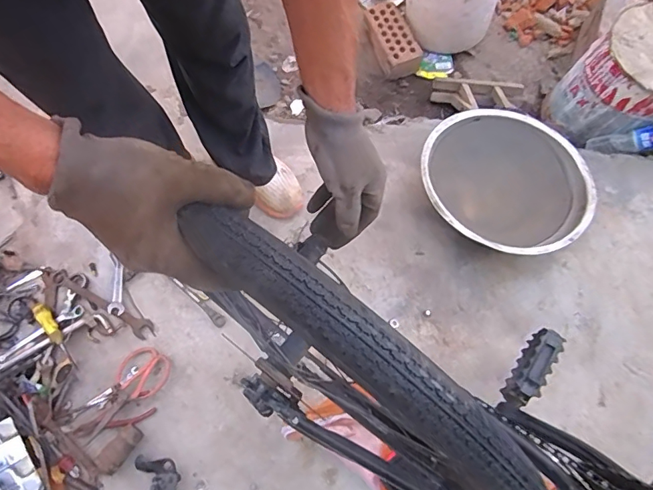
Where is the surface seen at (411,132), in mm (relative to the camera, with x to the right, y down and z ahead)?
(227, -306, 1263)

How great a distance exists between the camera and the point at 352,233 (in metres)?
0.506

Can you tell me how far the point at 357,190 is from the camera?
0.471 meters

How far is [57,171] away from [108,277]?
804 mm

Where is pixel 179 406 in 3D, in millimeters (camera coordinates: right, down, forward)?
(-301, 327, 926)

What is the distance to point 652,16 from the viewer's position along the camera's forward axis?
1.154m

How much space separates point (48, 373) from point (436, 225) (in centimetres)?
88.9

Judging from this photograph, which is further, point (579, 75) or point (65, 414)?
point (579, 75)

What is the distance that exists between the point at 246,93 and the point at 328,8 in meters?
0.494

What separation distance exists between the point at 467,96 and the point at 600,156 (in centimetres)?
39.0

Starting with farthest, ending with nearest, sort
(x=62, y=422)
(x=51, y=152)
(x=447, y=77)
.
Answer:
(x=447, y=77)
(x=62, y=422)
(x=51, y=152)

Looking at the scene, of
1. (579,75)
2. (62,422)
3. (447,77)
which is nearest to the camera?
(62,422)

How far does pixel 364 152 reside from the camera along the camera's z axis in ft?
1.520

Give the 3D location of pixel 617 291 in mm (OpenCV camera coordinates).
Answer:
(638, 101, 1061)

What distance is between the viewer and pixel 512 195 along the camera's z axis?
1.056 metres

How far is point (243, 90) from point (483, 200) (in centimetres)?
57.8

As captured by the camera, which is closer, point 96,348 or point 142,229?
point 142,229

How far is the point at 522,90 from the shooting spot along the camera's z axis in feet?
4.756

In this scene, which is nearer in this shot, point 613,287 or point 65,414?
point 65,414

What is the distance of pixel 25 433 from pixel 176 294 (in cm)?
36.7

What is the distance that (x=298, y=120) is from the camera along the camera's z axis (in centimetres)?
139.7

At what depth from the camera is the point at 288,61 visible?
1.460 meters

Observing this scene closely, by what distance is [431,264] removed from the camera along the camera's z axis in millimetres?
1067
